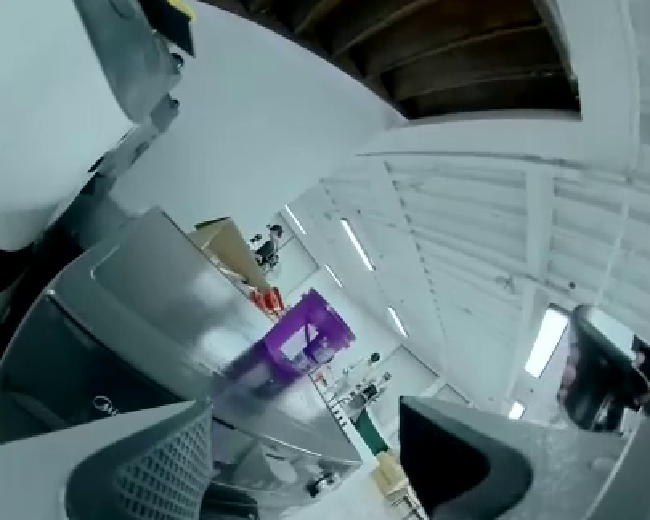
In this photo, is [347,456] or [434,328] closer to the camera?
[347,456]

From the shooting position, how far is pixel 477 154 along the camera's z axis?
4.615ft

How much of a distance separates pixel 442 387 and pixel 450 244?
179.14 inches

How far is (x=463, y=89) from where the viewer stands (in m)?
1.299

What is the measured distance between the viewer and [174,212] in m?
1.326

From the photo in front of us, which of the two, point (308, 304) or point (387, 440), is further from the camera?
point (387, 440)

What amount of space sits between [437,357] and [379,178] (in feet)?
14.895

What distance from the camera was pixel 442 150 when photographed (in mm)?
1629

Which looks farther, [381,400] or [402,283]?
[381,400]

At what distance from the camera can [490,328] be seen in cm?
293.6

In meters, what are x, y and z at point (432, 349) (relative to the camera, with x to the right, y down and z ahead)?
(2.533, 2.051, 5.181)

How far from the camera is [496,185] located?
1.677 meters

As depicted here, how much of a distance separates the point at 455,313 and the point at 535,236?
2.505 metres

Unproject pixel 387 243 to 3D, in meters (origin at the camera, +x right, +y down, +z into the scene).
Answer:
(1.015, -0.281, 3.890)

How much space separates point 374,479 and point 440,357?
302.2 centimetres

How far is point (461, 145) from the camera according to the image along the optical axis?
57.51 inches

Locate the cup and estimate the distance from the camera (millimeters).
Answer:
[297, 342], 488 millimeters

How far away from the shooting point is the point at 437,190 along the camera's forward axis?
2.293 metres

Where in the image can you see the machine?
[114,358]
